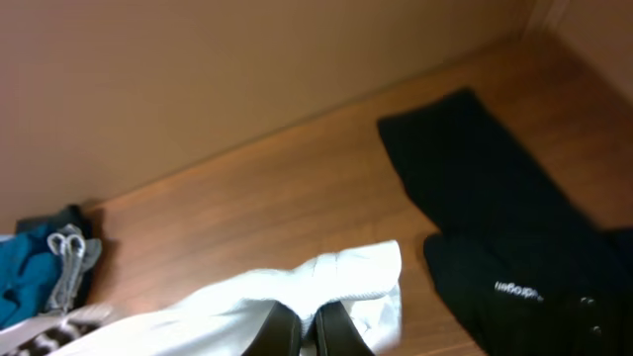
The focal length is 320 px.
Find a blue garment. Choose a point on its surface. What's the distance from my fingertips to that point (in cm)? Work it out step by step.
Where the fingertips would meet: at (312, 295), depth ≈ 9.5 cm
Blue garment: at (30, 263), depth ≈ 64.1 cm
Ahead = object depth - fingertip depth = 64.1 - 9.5 = 54.6 cm
Right of the fingertips ≈ -57.2 cm
Down from the fingertips ≈ 14.0 cm
Straight-line distance = √(ahead² + right² + down²) = √(54.6² + (-57.2)² + 14.0²) = 80.3 cm
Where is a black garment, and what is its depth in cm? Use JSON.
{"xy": [532, 280], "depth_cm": 45.6}
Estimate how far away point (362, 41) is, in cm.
60.4
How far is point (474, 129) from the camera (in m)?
0.605
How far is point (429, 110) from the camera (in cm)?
65.6
